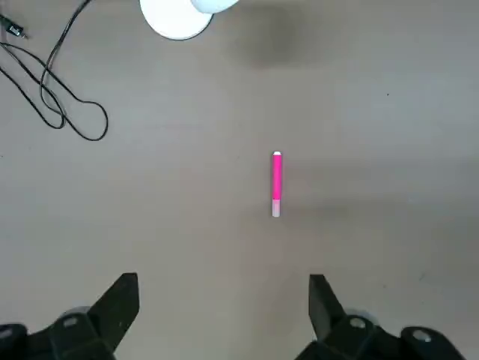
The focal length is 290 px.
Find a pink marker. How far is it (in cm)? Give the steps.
Pixel: (277, 155)
Edge pixels: (276, 217), (277, 151)
Span in pixels = √((277 − 276)² + (217 − 151)²) = 66 px
Real span ≈ 13.3 cm
Distance from the camera = focal length × real span / span in pixels = 290 × 13.3 / 66 = 58.4 cm
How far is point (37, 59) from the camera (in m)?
0.563
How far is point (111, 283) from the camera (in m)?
0.632
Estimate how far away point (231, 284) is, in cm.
63.2
